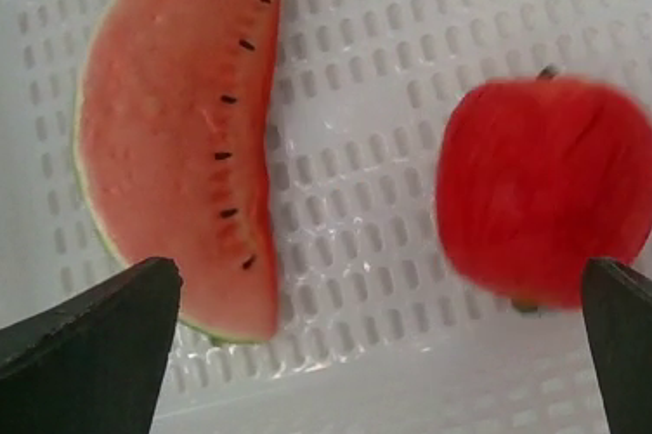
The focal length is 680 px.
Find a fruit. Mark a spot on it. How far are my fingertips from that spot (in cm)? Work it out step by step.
Where the fingertips would meet: at (378, 272), depth ≈ 14.9 cm
Fruit: at (181, 59), depth ≈ 23.1 cm
Forward = object depth - fingertip depth = 23.1 - 14.9 = 8.2 cm
Right of the fingertips ≈ -6.9 cm
Down from the fingertips ≈ -6.1 cm
Distance = √(forward² + right² + down²) = √(8.2² + (-6.9)² + (-6.1)²) = 12.3 cm
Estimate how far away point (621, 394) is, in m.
0.126
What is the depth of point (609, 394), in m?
0.133
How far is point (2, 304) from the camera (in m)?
0.251
